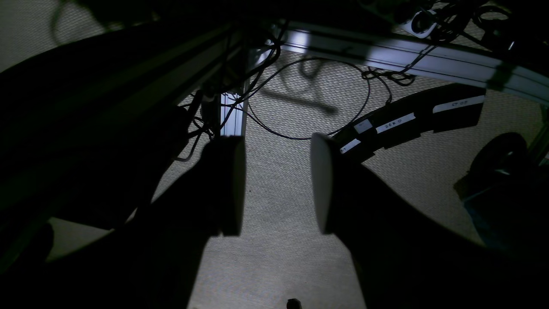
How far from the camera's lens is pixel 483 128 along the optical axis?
61.3 cm
